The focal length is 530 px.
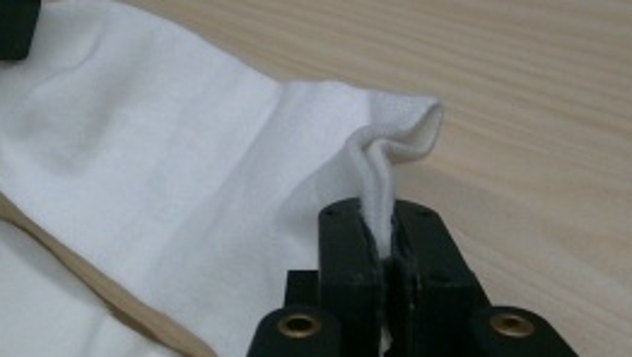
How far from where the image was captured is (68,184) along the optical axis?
0.17 m

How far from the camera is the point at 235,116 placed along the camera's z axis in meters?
0.17

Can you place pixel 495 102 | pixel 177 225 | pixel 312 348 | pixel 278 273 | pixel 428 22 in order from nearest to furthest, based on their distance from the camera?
pixel 312 348
pixel 278 273
pixel 177 225
pixel 495 102
pixel 428 22

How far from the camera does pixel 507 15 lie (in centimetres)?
23.2

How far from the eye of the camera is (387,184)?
0.11 m

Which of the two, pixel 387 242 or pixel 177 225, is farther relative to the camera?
pixel 177 225

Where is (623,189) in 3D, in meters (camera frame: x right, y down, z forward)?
(0.103, 0.004, 0.173)

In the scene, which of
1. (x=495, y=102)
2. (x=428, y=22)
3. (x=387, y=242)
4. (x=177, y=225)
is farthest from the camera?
(x=428, y=22)

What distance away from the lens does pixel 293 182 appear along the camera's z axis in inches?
5.20

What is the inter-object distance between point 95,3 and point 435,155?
0.423 ft

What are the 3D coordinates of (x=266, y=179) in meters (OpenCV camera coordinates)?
(-0.013, 0.000, 0.139)

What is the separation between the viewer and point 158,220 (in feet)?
0.52

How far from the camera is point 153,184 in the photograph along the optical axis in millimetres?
164

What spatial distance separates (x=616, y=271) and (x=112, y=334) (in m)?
0.16

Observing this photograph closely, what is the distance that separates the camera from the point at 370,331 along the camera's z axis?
0.08m

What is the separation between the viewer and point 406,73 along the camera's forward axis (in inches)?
8.66

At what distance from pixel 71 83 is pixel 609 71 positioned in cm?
19.7

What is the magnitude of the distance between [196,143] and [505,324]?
0.388 feet

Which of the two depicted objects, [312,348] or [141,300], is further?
[141,300]

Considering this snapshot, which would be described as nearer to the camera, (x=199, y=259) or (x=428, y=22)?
(x=199, y=259)

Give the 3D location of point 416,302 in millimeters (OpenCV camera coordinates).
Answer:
(15, 18, 75)

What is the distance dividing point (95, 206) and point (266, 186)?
2.53 inches

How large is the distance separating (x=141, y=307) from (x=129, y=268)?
21 millimetres
